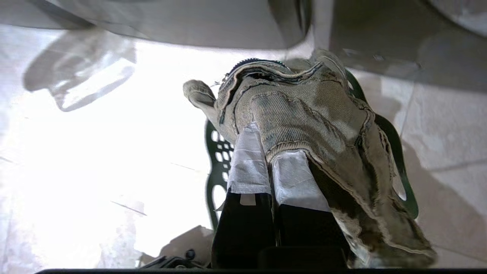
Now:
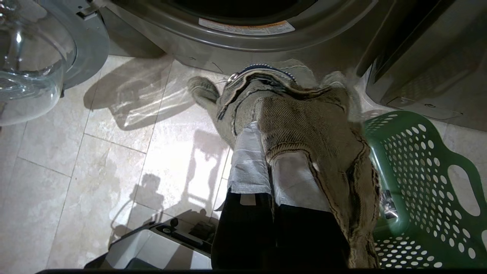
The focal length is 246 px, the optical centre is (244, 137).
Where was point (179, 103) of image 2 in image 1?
[117, 78]
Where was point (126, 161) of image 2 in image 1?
[68, 145]
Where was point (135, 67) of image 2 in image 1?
[69, 41]
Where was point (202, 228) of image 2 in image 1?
hidden
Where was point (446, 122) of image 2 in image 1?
[412, 81]
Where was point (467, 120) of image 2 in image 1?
[432, 74]
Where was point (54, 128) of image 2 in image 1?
out of view
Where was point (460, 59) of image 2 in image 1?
out of view
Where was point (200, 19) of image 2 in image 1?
out of view
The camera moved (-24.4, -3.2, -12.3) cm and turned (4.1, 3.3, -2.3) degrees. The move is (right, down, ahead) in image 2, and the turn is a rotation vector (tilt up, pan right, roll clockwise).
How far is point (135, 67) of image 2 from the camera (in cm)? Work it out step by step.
In image 1: (69, 41)
Lens distortion: small
Corrected for the turn = (69, 41) rotated by (-4.1, -3.3, 2.3) degrees = (56, 50)
Parallax in x = 56 - 135 = -79 px
Pixels from centre = 56 - 244 = -188 px
Depth = (focal length * move right - pixels from centre * move ahead) / parallax = (246 * (-24.4) - (-188) * (-12.3)) / (-79) = (-6002.4 - 2312.4) / (-79) = -8314.8 / (-79) = 105.3 cm
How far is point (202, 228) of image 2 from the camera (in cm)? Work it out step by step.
In image 1: hidden, so can't triangulate
Depth ≈ 81.5 cm
